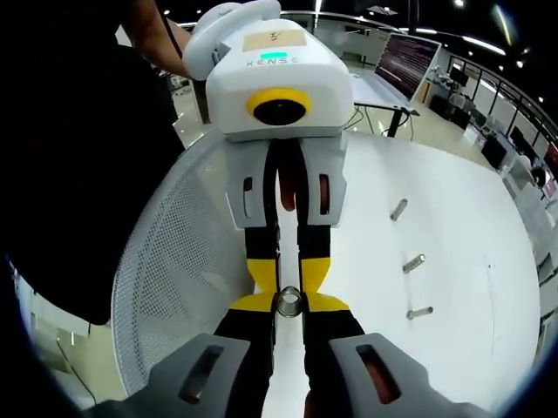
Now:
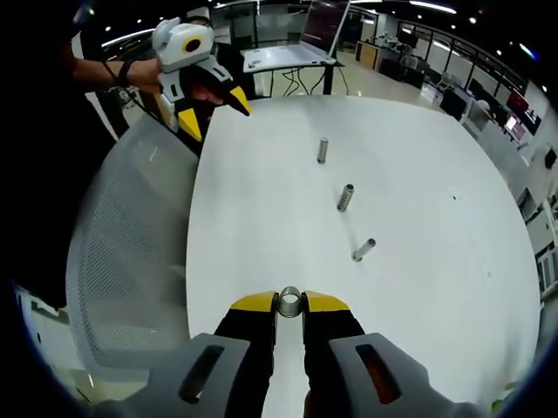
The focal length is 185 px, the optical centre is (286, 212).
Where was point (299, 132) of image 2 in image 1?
[374, 180]
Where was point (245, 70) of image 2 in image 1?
hidden
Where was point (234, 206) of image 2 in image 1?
hidden
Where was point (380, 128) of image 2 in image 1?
[441, 186]
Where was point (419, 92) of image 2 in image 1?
[463, 133]
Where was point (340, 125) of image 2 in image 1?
[409, 178]
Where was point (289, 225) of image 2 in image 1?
[361, 279]
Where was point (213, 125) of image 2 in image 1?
hidden
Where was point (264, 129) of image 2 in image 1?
hidden
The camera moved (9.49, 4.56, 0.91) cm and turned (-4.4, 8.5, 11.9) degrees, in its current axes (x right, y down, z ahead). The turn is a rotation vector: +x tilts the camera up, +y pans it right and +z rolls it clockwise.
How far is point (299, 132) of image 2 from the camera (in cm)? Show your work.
Same point in image 1: (374, 180)
Lens distortion: too large to triangulate
Depth by eye ≈ 41.0 cm
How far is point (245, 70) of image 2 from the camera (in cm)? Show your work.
Same point in image 1: hidden, so can't triangulate
Depth by eye ≈ 37.7 cm
